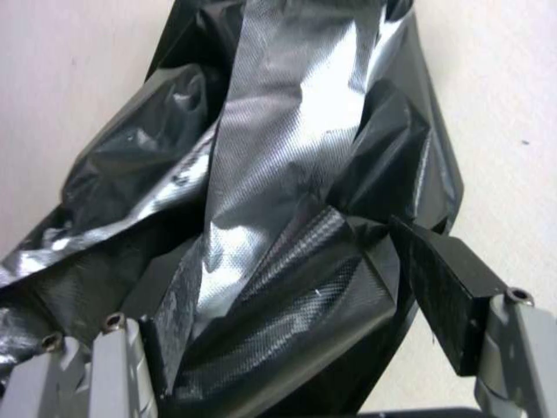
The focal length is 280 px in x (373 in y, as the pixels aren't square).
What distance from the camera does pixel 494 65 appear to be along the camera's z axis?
239mm

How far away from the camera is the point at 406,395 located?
276mm

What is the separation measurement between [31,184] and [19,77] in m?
0.116

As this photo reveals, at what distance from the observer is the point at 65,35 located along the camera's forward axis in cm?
37.4

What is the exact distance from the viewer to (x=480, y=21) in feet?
0.788

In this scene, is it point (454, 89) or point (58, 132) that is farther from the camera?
point (58, 132)

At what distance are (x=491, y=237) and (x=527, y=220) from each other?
1.11 inches

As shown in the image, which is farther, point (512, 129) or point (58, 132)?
point (58, 132)

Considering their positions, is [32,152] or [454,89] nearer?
[454,89]

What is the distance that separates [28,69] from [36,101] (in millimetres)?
36

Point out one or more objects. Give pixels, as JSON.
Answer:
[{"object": "trash bag", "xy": [278, 192]}]

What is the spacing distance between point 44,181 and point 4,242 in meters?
0.119

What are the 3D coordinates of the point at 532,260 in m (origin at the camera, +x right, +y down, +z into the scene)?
(0.218, 0.033, 0.239)

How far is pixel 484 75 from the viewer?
0.792ft

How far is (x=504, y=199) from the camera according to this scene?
24.2cm

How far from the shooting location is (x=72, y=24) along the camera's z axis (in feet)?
1.212

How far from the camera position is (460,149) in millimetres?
250

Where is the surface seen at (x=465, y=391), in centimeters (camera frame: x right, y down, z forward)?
(17.4, 12.8, 26.0)
